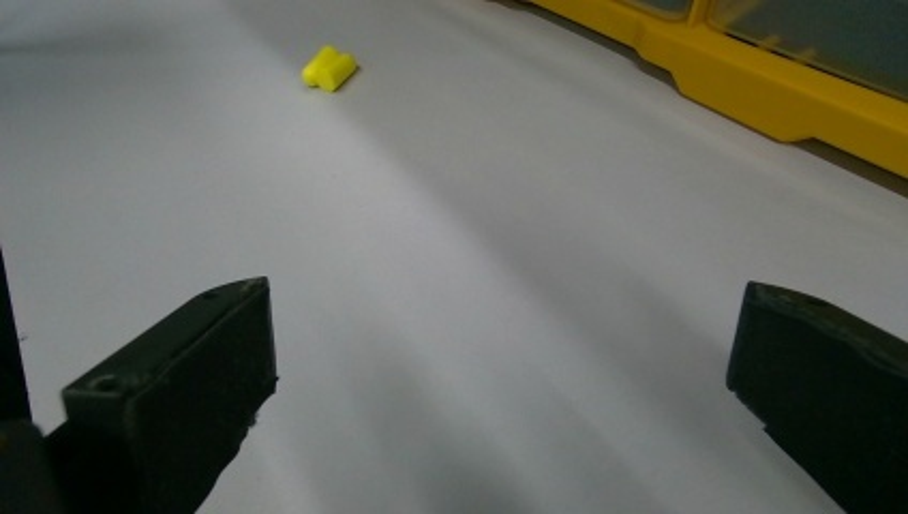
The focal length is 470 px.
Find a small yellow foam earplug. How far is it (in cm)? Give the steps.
Location: (328, 69)
Edge pixels: (310, 87), (343, 54)
Size in the image = sqrt((343 - 310)^2 + (87 - 54)^2) = 47 px
True size ≈ 2.5 cm
Depth = focal length * true size / size in the image = 470 * 2.5 / 47 = 25.0 cm
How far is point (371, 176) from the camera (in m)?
0.206
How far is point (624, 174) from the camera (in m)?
0.186
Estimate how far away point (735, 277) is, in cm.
15.3
